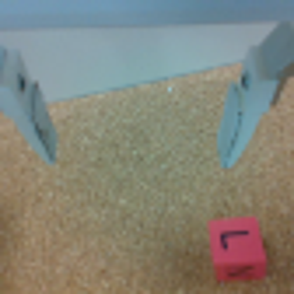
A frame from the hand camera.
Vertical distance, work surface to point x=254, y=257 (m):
0.036
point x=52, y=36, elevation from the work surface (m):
0.037
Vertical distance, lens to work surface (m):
0.285
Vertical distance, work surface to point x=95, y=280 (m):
0.000
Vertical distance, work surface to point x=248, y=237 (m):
0.036
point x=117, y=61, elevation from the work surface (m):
0.018
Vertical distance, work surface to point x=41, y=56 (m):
0.028
